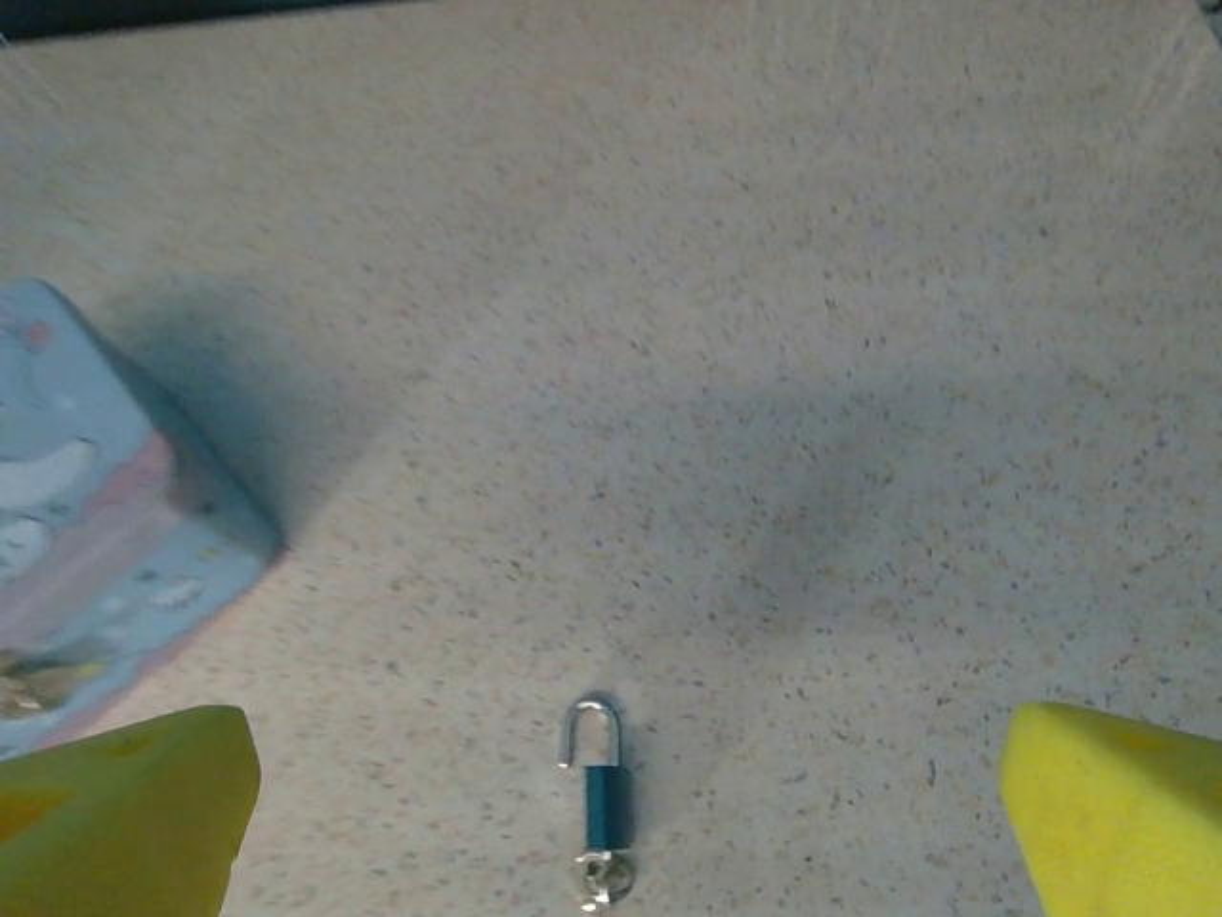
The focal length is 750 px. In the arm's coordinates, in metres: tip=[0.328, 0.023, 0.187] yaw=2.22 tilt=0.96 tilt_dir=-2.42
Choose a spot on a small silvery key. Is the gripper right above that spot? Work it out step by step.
Small silvery key: at (600, 881)
Where the gripper would land: (675, 821)
Gap right in the picture: about -0.025 m
Gap up in the picture: about -0.018 m
Picture right, in the arm's axes = (cos(yaw), sin(yaw)) = (cos(2.22), sin(2.22)) = (-0.605, 0.797)
Picture up, in the arm's axes = (-sin(yaw), cos(yaw)) = (-0.797, -0.605)
Move = gap right * picture right + gap up * picture up = -0.025 * (-0.605, 0.797) + (-0.018) * (-0.797, -0.605) = (0.029, -0.009) m
New position = tip + move = (0.328, 0.023) + (0.029, -0.009) = (0.357, 0.014) m
Distance to move = sqrt(0.029^2 + (-0.009)^2) = 0.030 m
Lined up (within 0.02 m)? 0.030 >= 0.02, so no
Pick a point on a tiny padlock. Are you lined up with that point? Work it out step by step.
Tiny padlock: at (604, 799)
Where the gripper would land: (675, 821)
Gap right in the picture: about -0.022 m
Gap up in the picture: about 0.006 m
Picture right, in the arm's axes = (cos(yaw), sin(yaw)) = (cos(2.22), sin(2.22)) = (-0.605, 0.797)
Picture up, in the arm's axes = (-sin(yaw), cos(yaw)) = (-0.797, -0.605)
Move = gap right * picture right + gap up * picture up = -0.022 * (-0.605, 0.797) + 0.006 * (-0.797, -0.605) = (0.009, -0.021) m
New position = tip + move = (0.328, 0.023) + (0.009, -0.021) = (0.337, 0.002) m
Distance to move = sqrt(0.009^2 + (-0.021)^2) = 0.023 m
Lined up (within 0.02 m)? 0.023 >= 0.02, so no
